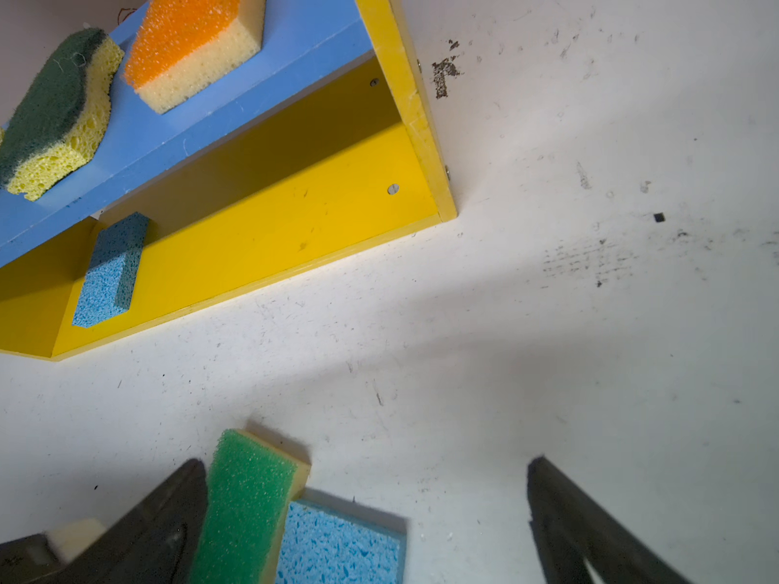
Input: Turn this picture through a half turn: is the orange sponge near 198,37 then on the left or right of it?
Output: Right.
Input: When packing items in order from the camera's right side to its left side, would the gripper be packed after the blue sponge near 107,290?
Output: No.
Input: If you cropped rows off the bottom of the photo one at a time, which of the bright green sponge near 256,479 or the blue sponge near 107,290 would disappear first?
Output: The bright green sponge.
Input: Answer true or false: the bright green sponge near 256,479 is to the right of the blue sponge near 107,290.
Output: True.
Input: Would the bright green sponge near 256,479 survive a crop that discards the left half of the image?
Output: No.
